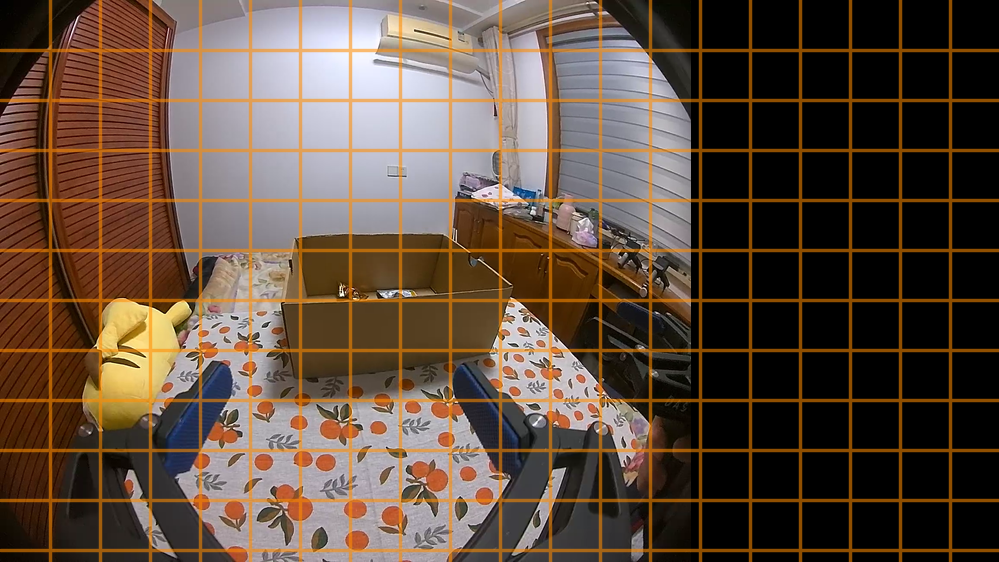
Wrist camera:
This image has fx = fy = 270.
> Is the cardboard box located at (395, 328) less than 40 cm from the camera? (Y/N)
Y
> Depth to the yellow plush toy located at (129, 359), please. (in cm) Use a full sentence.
The distance from the camera to the yellow plush toy located at (129, 359) is 41.2 cm.
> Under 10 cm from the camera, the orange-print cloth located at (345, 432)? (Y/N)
N
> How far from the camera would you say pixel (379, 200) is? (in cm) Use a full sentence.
The z-distance from the camera to pixel (379, 200) is 214.7 cm.
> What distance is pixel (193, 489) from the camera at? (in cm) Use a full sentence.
The depth of pixel (193, 489) is 18.2 cm.
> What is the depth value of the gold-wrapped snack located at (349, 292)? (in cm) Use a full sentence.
Relative to the camera, the gold-wrapped snack located at (349, 292) sits at a depth of 51.9 cm.
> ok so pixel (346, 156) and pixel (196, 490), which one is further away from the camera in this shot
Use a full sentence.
Of the two, pixel (346, 156) and pixel (196, 490), the farther is pixel (346, 156).
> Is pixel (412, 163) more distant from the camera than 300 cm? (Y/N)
N
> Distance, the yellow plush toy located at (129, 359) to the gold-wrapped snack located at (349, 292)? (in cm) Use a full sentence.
The yellow plush toy located at (129, 359) and the gold-wrapped snack located at (349, 292) are 49.9 cm apart.
